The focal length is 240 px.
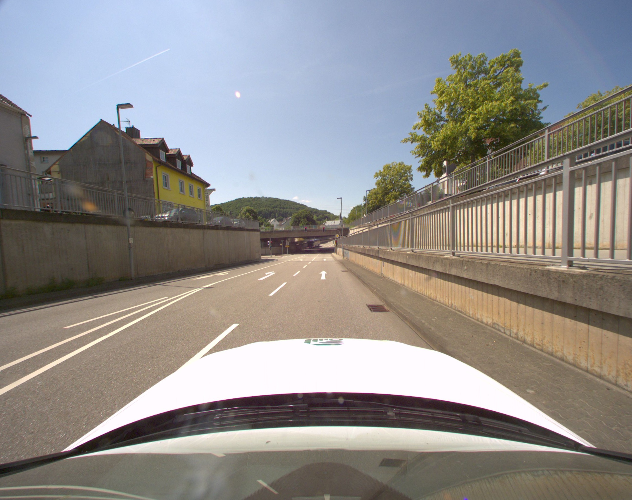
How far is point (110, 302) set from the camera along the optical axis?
7107mm

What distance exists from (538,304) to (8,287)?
13.2m

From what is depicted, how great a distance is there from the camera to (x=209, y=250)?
20170 mm

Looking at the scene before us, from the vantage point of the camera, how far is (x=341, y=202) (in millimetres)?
31731

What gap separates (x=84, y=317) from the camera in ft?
17.6

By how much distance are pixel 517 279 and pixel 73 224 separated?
1394 cm

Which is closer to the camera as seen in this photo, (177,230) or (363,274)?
(363,274)

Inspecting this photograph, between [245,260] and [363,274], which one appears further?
[245,260]

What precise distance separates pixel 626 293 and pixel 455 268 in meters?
2.71

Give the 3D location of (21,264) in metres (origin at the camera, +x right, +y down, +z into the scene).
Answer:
(-9.75, 0.50, 7.71)

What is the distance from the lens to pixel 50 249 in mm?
8516

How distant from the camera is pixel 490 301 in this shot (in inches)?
153

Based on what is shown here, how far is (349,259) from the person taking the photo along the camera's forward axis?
27.7 metres

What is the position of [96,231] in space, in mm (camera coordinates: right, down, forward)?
(-9692, -737, 10232)

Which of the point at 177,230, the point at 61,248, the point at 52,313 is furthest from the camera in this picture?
the point at 177,230

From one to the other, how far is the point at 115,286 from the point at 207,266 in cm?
991

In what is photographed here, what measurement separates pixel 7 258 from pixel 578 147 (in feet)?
44.1

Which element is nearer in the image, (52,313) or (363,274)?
(52,313)

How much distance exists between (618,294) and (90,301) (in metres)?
11.2

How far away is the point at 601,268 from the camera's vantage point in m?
2.61

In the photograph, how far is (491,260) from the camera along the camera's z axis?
391cm

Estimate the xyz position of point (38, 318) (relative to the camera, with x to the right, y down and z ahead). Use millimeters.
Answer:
(-6600, 1606, 5529)

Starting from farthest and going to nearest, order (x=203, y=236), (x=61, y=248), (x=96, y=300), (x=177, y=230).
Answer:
(x=203, y=236) > (x=177, y=230) > (x=61, y=248) > (x=96, y=300)
